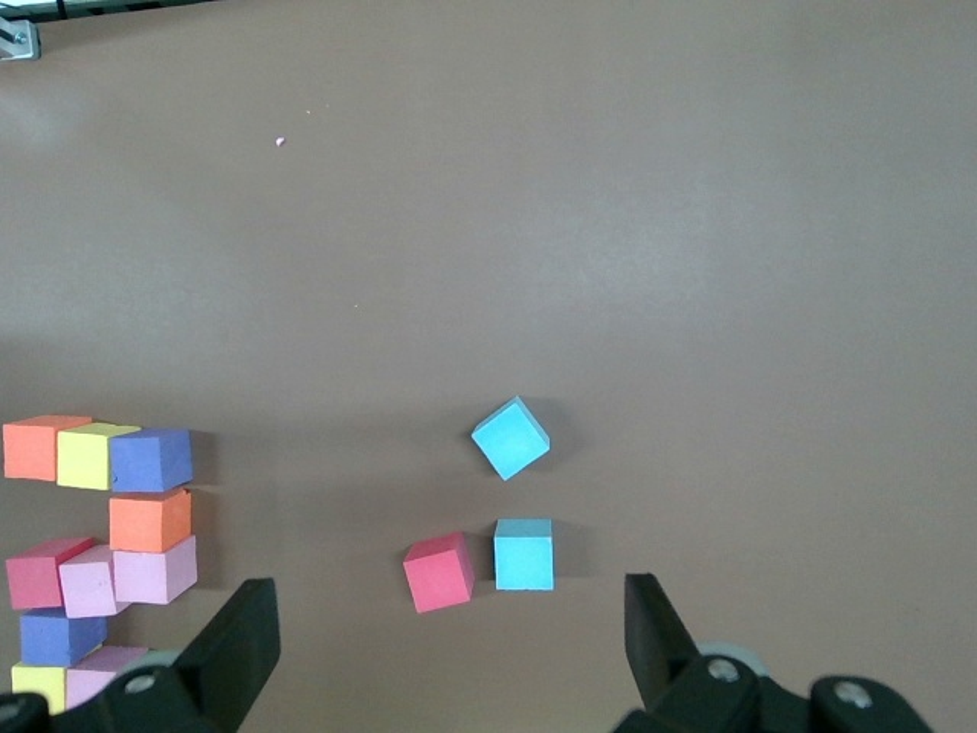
Prompt: Could you tell me the width of the light blue cube located at (510,435)?
Response: 64 mm

Prompt: Depth estimate for the purple block located at (147,576), please.
Response: 661 mm

